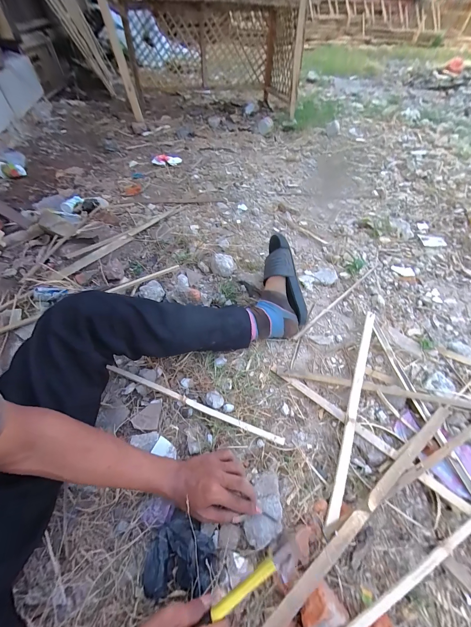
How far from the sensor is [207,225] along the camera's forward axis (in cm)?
98.6

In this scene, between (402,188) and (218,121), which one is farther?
(218,121)

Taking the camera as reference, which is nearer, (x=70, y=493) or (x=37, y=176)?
(x=70, y=493)

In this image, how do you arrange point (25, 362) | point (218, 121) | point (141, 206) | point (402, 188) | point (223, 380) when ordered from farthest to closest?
point (218, 121), point (402, 188), point (141, 206), point (223, 380), point (25, 362)

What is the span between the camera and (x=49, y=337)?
1.303 ft

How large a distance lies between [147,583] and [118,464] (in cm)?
16.6

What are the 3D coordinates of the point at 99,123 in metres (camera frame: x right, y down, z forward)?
(-0.891, -1.249, 1.638)

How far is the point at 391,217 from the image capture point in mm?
1087

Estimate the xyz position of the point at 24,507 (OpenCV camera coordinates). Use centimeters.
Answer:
(-28.8, 26.5, 34.1)

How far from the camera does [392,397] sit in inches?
22.10

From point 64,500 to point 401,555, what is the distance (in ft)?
1.823

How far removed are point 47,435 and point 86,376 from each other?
0.115 m

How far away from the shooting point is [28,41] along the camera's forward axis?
1594 millimetres

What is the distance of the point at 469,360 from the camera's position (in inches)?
25.29

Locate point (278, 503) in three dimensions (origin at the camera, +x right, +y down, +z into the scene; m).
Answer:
(0.072, 0.314, 0.412)

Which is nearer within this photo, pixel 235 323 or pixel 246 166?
pixel 235 323

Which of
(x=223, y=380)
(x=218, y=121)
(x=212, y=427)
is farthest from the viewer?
(x=218, y=121)

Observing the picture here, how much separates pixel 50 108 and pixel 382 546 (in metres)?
2.641

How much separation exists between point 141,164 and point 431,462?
5.425 ft

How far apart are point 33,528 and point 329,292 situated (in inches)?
31.87

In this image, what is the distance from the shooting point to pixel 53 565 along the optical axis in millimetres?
363

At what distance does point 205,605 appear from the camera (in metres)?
0.308

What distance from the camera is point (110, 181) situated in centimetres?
118.8
